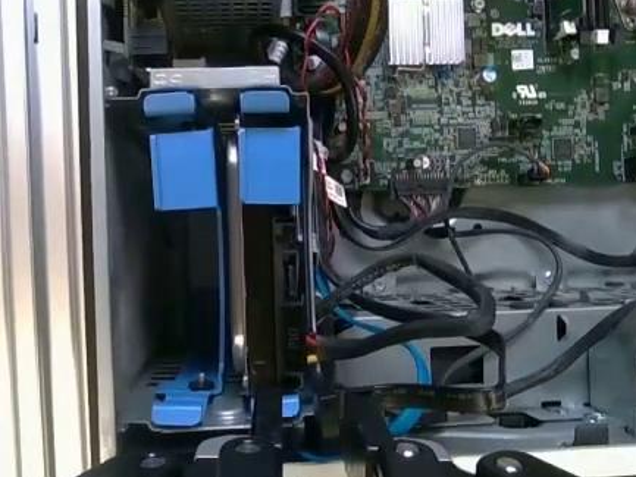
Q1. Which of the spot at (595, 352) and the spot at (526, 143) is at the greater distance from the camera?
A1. the spot at (526, 143)

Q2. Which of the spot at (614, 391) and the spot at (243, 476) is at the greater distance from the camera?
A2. the spot at (614, 391)

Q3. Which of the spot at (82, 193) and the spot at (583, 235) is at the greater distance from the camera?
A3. the spot at (583, 235)

